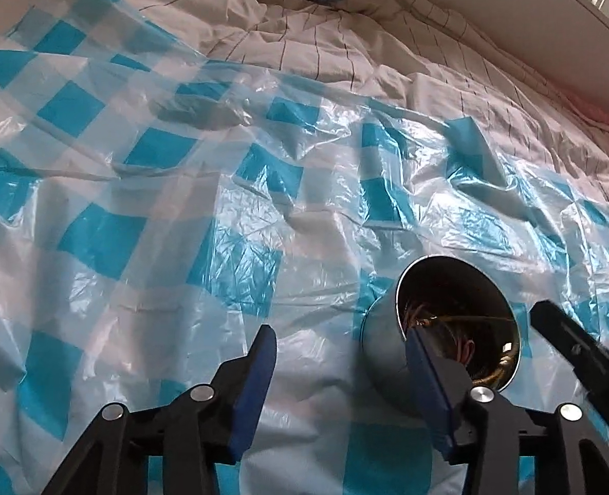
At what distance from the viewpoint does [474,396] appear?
0.226ft

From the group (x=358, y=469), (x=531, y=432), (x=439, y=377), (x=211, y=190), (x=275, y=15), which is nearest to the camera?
(x=531, y=432)

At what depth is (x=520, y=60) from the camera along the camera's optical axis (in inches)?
27.19

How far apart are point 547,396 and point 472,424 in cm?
20.1

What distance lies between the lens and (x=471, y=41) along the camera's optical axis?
0.639 m

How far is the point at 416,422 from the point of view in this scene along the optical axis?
0.550 feet

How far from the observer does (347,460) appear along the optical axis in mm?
147

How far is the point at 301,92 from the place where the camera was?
1.208 feet

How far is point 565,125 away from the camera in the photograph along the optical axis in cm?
54.9

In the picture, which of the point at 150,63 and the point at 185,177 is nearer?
the point at 185,177

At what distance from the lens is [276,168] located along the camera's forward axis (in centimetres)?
27.7

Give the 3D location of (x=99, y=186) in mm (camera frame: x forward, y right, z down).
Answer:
(223, -174, -51)

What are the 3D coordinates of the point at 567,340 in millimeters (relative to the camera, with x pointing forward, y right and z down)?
(115, 133, 48)

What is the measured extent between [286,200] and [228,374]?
185mm

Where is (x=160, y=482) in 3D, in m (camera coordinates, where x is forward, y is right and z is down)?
(0.110, -0.074, 0.112)

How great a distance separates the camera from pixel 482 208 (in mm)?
311

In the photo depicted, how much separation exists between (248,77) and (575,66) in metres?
1.074

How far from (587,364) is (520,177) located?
0.365 m

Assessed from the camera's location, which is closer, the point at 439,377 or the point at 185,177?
the point at 439,377

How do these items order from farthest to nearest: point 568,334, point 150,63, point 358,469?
point 150,63 → point 358,469 → point 568,334

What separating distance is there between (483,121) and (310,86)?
284mm

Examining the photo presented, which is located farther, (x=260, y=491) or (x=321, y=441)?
(x=321, y=441)

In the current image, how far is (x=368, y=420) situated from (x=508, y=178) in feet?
1.157
